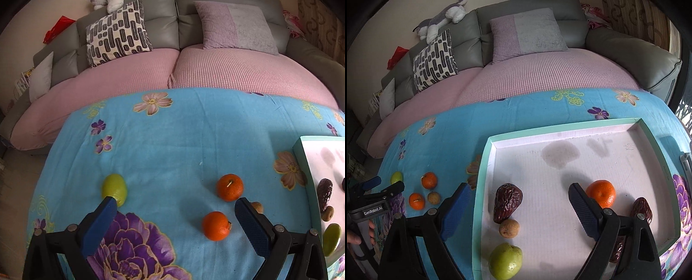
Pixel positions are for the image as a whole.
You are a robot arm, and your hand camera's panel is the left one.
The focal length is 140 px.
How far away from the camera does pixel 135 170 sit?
0.700 feet

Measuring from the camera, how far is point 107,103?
34.6 cm

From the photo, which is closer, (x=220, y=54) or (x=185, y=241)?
(x=185, y=241)

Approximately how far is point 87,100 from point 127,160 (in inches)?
14.35

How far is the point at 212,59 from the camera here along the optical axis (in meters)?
0.454

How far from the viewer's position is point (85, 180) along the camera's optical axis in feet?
0.696

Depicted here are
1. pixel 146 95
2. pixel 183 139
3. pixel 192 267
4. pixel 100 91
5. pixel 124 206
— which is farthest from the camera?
pixel 100 91

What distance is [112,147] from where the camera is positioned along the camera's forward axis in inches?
9.91

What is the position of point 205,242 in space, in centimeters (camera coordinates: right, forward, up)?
(4.0, 13.5, -12.2)

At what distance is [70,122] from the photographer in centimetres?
33.6

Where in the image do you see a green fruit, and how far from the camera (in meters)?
[114,188], 0.174 meters

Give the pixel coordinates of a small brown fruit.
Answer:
(257, 206)

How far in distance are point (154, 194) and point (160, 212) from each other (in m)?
0.027

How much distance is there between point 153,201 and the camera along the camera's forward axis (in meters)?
0.180

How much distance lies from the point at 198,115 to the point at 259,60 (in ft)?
1.398

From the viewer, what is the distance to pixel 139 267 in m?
0.121

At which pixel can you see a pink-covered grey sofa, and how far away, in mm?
(218, 69), 399 mm

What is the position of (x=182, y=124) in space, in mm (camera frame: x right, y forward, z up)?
(17, 260, 29)

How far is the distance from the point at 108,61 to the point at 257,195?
0.852 m
